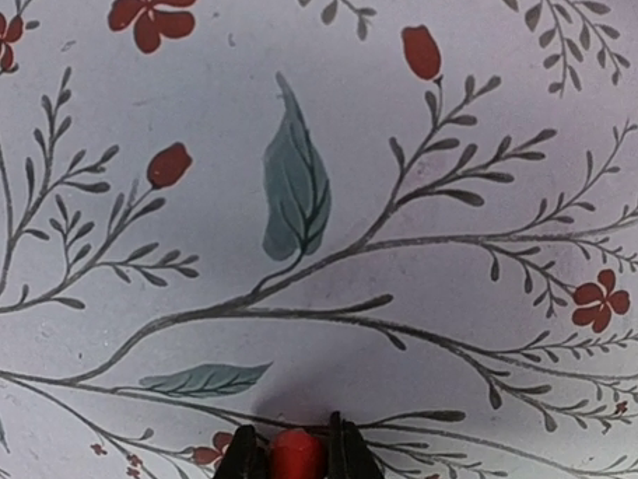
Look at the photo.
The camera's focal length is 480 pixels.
Estimate depth: the small red earbud at (294,465).
8.5 cm

Give the depth of the surface at (209,315) relative to the camera.
9.1 cm

How far is the surface at (224,198) from me, looking through this camera?
8.4 cm

what depth is the surface at (311,467) at
8.5 cm

Estimate the distance that separates the surface at (311,467) and the surface at (209,315).
3.6 cm

From this vantage point, how far off is the surface at (256,69)?
7.7 cm

